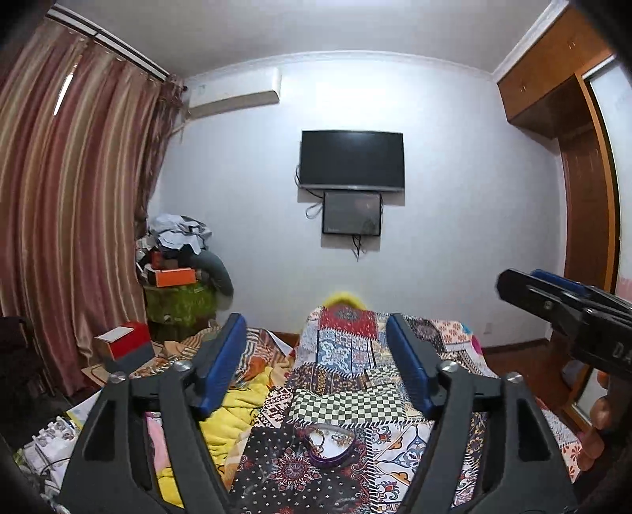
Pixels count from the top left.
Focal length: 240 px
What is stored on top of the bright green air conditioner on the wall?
The air conditioner on the wall is white, not green, and nothing can be seen on top of it.

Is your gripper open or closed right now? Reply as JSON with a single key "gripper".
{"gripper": "open"}

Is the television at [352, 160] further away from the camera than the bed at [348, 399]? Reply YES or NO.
YES

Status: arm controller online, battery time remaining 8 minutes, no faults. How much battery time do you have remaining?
8 minutes

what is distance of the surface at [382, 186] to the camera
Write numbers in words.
five feet

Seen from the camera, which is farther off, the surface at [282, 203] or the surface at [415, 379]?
the surface at [282, 203]

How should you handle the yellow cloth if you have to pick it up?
Pinch a loose fold of it and lift slowly, so that it doesn't drag the other fabrics along.

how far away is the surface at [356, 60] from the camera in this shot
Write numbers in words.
five feet

